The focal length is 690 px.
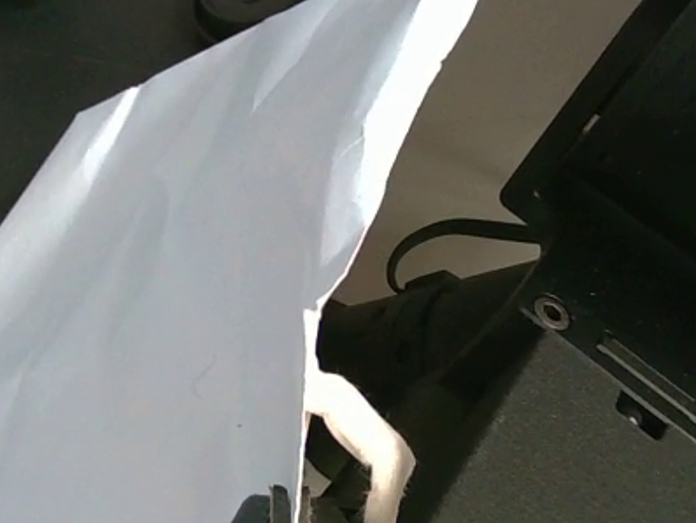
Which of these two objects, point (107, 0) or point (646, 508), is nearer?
point (646, 508)

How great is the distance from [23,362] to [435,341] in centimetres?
21.8

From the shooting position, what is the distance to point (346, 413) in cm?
10.1

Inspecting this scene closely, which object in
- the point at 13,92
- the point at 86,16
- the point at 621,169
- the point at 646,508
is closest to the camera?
the point at 646,508

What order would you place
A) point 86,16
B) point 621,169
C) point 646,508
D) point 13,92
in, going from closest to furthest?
point 646,508 < point 621,169 < point 13,92 < point 86,16

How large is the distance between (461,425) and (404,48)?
0.056 meters

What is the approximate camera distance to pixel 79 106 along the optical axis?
1.376ft

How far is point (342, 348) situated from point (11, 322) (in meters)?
0.207

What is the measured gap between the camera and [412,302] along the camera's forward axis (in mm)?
188

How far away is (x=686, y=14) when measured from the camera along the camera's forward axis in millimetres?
110

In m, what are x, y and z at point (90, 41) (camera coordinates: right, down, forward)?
(-0.169, -0.145, 0.443)

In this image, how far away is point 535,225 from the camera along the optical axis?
0.140m

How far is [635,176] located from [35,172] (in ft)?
1.175

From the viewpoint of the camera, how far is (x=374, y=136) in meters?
0.090

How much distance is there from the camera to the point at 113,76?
43.4cm

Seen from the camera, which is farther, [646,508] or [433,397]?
[433,397]

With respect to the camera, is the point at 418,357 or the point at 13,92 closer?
the point at 418,357

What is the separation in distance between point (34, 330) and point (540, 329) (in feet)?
0.874

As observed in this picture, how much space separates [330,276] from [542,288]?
4.7 centimetres

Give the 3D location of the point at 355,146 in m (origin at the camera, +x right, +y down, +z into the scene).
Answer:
(0.001, -0.015, 0.092)

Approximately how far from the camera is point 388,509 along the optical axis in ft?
0.330

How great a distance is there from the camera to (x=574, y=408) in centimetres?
10.3

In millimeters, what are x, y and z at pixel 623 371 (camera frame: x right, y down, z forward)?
(43, 17, 111)
